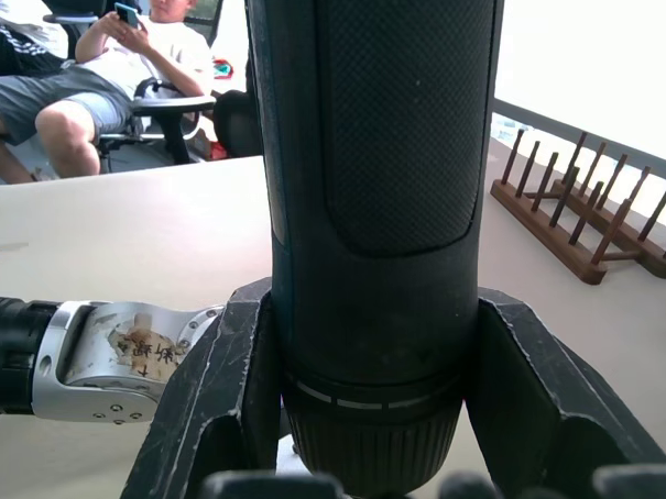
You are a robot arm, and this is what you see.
Find the distance between the worn label at pixel x=139, y=344 and the camera. (Unit: centimetres)
Answer:
Somewhere near 21.8 cm.
Can you tell how far the spot at pixel x=52, y=387 is from the camera in centimetres?
Answer:
Roughly 20.2 cm.
How far back from the spot at pixel x=412, y=170 is the spot at pixel x=503, y=221 along the optical axis in centimetres?
Answer:
Something like 49.5 cm.
Taking depth into account, what's the distance between the worn label at pixel x=139, y=344 and the spot at pixel x=341, y=346 in centimetres?
Answer:
I get 17.9 cm.
So how far away from us is the spot at pixel x=226, y=351 in this picture in centimetres?
Answer:
About 6.8 cm from the camera.
